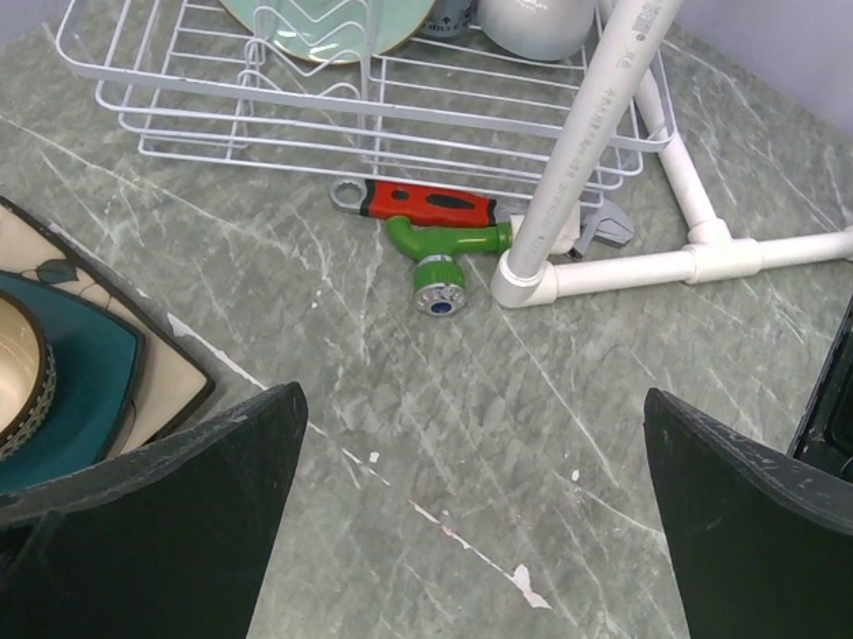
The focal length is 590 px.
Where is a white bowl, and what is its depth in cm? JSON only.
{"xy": [539, 27], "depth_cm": 53.1}
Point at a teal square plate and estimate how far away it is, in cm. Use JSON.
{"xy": [98, 344], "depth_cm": 36.0}
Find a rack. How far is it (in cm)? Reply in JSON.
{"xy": [283, 122], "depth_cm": 45.7}
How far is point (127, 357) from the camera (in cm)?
36.0
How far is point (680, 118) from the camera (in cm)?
60.6
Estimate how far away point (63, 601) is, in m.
0.067
